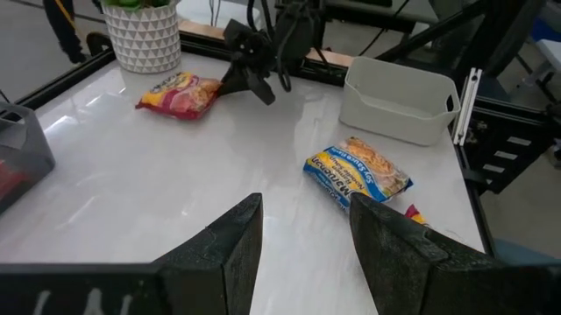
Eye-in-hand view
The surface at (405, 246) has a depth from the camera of 2.7 inches.
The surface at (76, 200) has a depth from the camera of 14.2 inches.
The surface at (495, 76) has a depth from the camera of 55.0 inches.
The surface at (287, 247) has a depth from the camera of 13.6 inches.
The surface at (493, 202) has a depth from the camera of 61.8 inches.
